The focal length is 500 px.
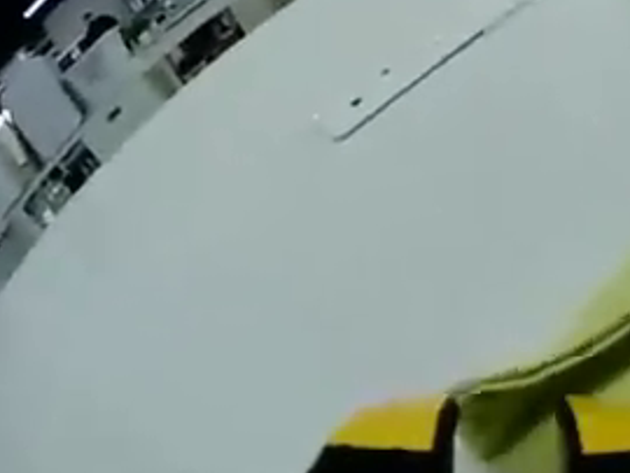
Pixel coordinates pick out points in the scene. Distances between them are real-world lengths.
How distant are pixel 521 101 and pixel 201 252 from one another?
23.1 cm

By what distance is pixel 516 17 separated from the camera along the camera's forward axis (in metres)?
0.299

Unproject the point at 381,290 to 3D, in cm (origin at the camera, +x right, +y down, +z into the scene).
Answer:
(2.7, 2.2, 20.5)

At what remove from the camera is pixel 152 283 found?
0.367m

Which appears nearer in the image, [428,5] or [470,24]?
[470,24]

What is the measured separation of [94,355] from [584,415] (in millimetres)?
368

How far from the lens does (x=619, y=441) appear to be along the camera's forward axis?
77 millimetres

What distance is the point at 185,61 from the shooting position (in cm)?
447.6

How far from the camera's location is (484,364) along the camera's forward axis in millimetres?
150

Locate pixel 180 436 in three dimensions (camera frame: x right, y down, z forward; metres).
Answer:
(-0.075, 0.098, 0.231)

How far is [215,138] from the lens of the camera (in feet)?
1.652

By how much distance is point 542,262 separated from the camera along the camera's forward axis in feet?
0.524

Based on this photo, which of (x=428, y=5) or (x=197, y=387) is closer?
(x=197, y=387)

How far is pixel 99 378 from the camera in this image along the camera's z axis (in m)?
0.333

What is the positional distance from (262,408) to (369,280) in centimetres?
7.4

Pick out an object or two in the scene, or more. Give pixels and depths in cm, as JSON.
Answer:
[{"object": "white table", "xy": [248, 255], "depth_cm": 29.7}]

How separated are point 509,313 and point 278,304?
0.400 ft

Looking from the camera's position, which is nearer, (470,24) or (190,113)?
(470,24)
